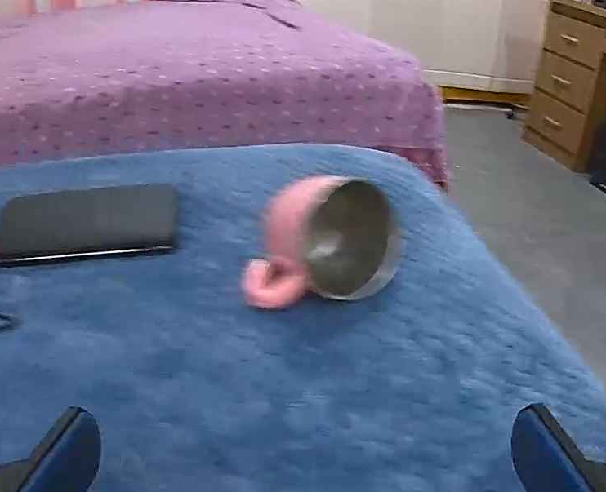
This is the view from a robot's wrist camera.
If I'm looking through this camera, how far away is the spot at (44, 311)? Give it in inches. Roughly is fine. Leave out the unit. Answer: 12
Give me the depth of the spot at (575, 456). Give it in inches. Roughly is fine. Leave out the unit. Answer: 3
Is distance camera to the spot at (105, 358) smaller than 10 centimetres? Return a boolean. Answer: false
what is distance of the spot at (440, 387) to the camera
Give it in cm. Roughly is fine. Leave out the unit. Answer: 27
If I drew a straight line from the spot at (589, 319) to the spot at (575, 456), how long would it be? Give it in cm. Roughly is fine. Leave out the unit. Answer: 124
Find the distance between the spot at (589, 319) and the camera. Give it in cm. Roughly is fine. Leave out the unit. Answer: 112
